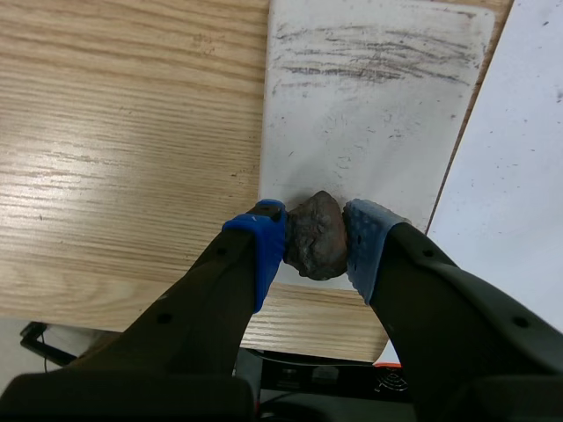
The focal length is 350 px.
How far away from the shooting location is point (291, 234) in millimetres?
133

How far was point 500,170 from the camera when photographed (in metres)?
0.121

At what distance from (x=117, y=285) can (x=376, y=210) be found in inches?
4.50

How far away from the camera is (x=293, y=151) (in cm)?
11.0

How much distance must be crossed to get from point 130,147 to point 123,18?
40 millimetres

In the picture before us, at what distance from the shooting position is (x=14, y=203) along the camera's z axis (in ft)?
0.436

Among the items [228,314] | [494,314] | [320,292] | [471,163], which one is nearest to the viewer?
[494,314]

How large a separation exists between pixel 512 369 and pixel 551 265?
0.099 metres

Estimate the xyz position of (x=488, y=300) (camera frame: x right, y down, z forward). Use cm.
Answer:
(4.6, 1.9, 7.7)

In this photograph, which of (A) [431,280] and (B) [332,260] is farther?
(B) [332,260]

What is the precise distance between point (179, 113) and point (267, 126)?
1.24 inches

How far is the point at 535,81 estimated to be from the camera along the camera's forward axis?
10.6 cm

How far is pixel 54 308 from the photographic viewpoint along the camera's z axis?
15.9cm

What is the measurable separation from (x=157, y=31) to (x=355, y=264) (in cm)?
10.1

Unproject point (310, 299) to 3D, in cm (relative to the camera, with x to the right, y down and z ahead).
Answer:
(1.2, 3.6, 15.1)

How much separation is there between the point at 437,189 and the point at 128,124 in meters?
0.107

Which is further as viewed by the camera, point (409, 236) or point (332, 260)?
point (332, 260)

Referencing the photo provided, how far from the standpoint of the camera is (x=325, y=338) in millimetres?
163

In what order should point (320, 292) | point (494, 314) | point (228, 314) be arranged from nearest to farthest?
point (494, 314)
point (228, 314)
point (320, 292)

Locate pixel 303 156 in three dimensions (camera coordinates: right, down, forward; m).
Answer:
(0.006, -0.019, 0.110)

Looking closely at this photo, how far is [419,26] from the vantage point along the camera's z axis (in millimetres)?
91

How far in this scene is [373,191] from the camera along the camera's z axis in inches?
4.59
